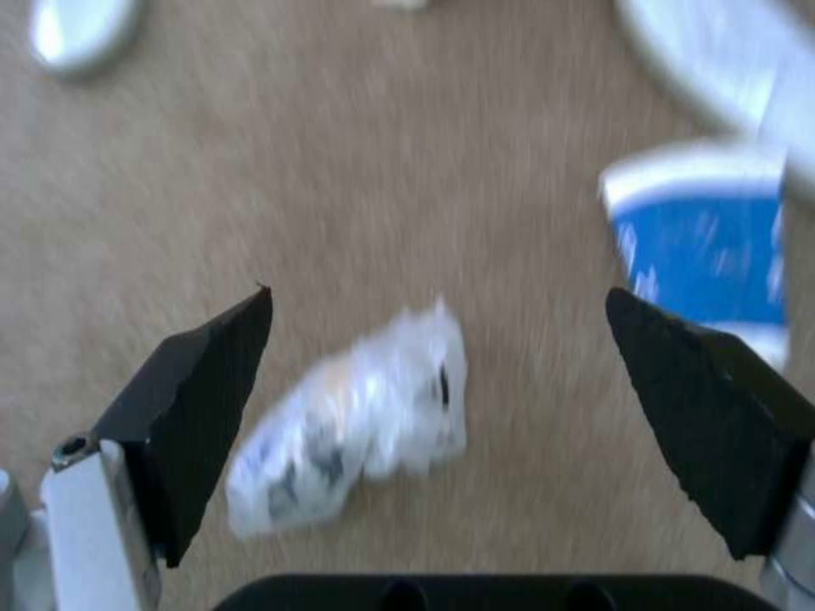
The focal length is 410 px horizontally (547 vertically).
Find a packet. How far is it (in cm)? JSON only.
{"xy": [356, 434], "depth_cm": 23.1}
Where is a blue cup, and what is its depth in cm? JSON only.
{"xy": [705, 255], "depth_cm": 27.2}
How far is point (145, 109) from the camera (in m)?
0.40
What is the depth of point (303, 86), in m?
0.38
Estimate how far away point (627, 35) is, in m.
0.35
